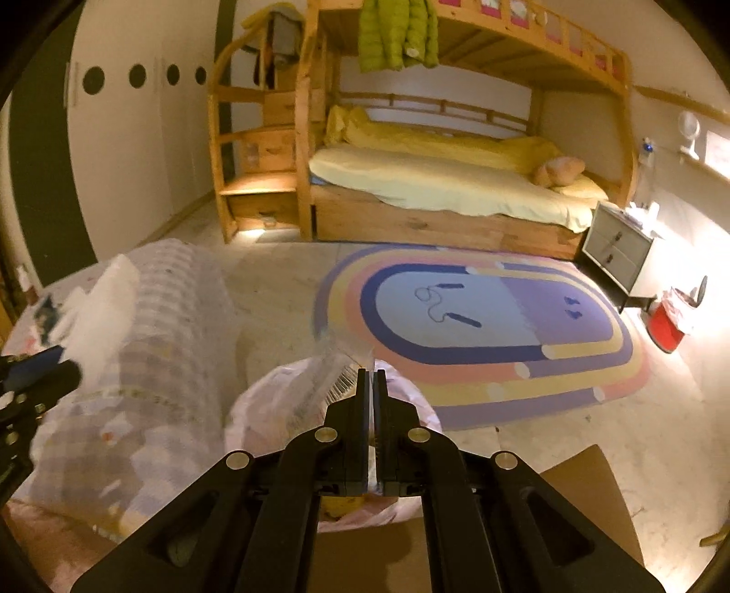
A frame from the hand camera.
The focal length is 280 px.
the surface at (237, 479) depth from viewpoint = 5.9 cm.
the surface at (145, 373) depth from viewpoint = 20.4 cm.
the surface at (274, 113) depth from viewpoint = 146.1 cm.
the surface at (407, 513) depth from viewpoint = 24.9 cm.
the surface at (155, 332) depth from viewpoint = 25.0 cm.
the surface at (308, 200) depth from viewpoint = 118.3 cm.
